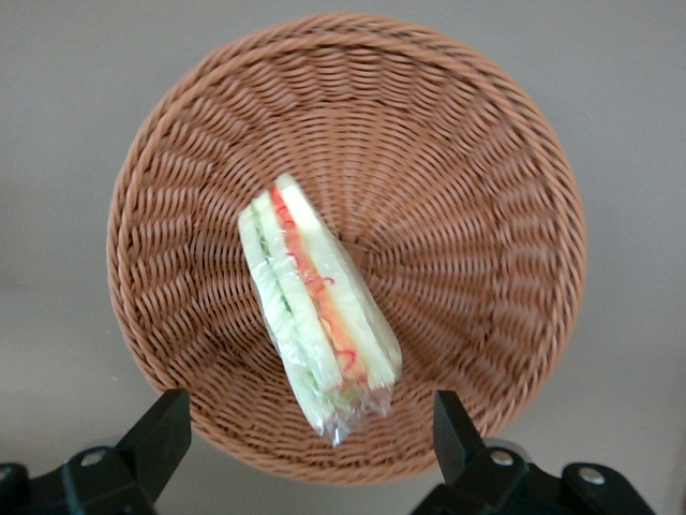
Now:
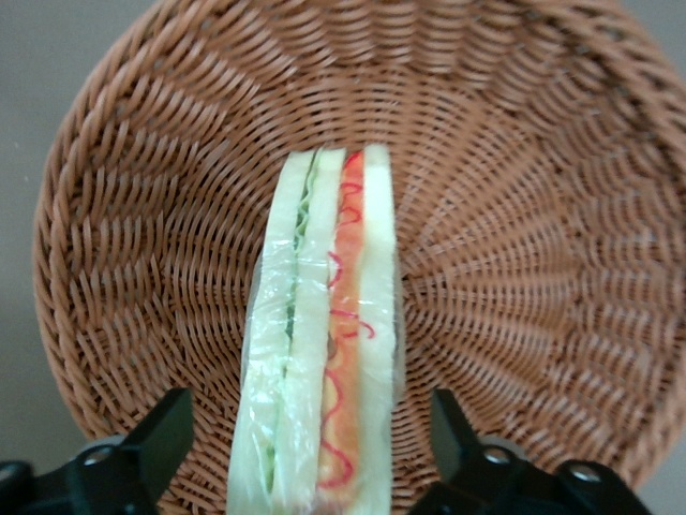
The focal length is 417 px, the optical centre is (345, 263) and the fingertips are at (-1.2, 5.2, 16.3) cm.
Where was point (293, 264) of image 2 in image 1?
[271, 272]
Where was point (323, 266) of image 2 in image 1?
[287, 262]
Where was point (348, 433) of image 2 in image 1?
[345, 337]
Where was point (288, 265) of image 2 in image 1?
[269, 274]
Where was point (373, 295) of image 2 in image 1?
[322, 260]
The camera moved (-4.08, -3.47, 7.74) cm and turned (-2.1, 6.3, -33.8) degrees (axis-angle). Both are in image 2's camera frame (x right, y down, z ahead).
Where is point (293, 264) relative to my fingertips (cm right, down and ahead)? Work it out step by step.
Match in image 1: (271, 272)
Lens distortion: small
Without the rotation = (271, 272) rotated by (2.1, -6.3, 33.8) degrees = (237, 200)
Disparity in y = 200 - 264 = -64 px
Pixels from centre = 200 - 263 = -63 px
Depth = (focal length · move down - pixels from centre · move ahead) / disparity = (417 · (-3.47) - (-63) · 7.74) / (-64) = (-1446.99 - (-487.62)) / (-64) = -959.37 / (-64) = 15.0 cm
Right of the camera = (x - centre x) · depth / focal length = (293 - 345) · 15.0 / 417 = -1.9 cm
Down from the camera = (y - centre y) · depth / focal length = (264 - 263) · 15.0 / 417 = 0.0 cm
Offset = (right, down, depth) - fingertips = (-1.9, 0.0, 15.0) - (-1.2, 5.2, 16.3) = (-0.7, -5.2, -1.3) cm
Between the fingers? no
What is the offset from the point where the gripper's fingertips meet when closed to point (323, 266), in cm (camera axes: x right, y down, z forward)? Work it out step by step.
Match in image 1: (287, 262)
Lens distortion: small
Without the rotation = (287, 262) rotated by (2.1, -6.3, 33.8) degrees = (257, 201)
Disparity in x = 257 - 323 = -66 px
Pixels from centre = 257 - 345 = -88 px
Depth = (focal length · move right - pixels from centre · move ahead) / disparity = (417 · (-4.08) - (-88) · 7.74) / (-66) = (-1701.36 - (-681.12)) / (-66) = -1020.24 / (-66) = 15.5 cm
Right of the camera = (x - centre x) · depth / focal length = (323 - 345) · 15.5 / 417 = -0.8 cm
Down from the camera = (y - centre y) · depth / focal length = (266 - 263) · 15.5 / 417 = 0.1 cm
Offset = (right, down, depth) - fingertips = (-0.8, 0.1, 15.5) - (-1.2, 5.2, 16.3) = (0.4, -5.1, -0.8) cm
Between the fingers? no
